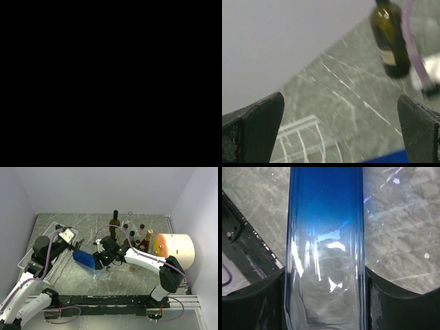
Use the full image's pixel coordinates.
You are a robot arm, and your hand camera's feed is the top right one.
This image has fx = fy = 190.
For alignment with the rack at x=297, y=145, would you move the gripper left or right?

left

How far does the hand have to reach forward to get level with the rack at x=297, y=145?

3.6 in

